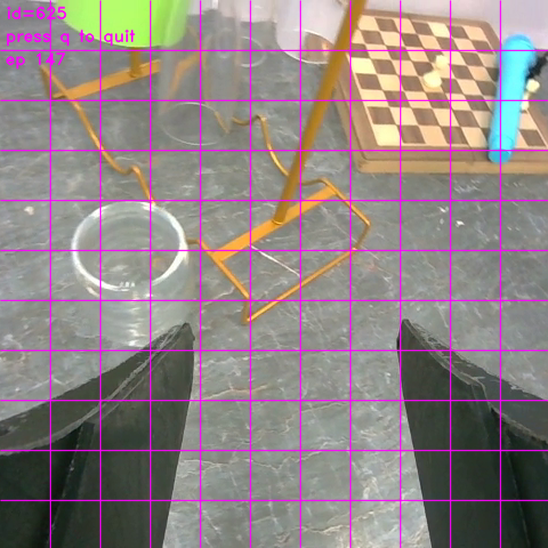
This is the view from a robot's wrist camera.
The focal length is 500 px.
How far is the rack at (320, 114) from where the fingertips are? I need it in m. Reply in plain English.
Roughly 0.251 metres.
